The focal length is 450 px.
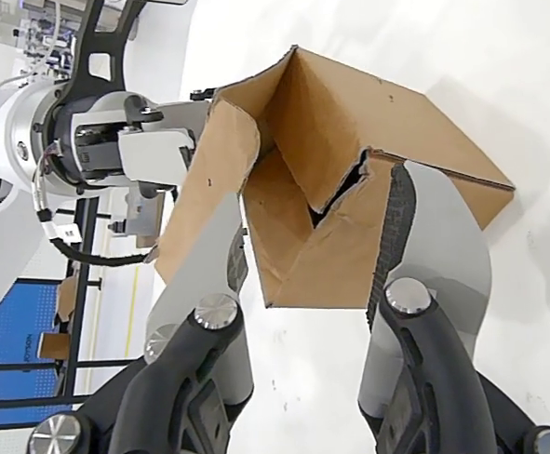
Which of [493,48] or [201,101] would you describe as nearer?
[493,48]

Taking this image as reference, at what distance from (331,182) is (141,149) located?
81 mm

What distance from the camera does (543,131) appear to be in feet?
0.55

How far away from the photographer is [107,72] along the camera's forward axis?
292 mm

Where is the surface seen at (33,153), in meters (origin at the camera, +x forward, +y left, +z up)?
(0.267, 0.142, 0.042)

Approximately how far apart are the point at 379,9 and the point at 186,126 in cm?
14.2

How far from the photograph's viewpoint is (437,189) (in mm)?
97

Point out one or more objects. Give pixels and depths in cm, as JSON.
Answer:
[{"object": "carton", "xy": [347, 133], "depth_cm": 14.8}]

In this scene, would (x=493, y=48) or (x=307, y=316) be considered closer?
(x=493, y=48)

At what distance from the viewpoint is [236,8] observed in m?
0.48

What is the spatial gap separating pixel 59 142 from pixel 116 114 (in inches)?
2.34

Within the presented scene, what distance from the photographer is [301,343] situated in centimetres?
31.2

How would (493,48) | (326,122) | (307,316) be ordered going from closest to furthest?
(326,122) → (493,48) → (307,316)

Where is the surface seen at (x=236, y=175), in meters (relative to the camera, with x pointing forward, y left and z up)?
(0.140, 0.014, 0.015)

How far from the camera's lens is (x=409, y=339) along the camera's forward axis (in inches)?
3.02

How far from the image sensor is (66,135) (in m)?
0.25

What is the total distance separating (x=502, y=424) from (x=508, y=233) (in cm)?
12.4

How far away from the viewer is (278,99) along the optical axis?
0.625ft
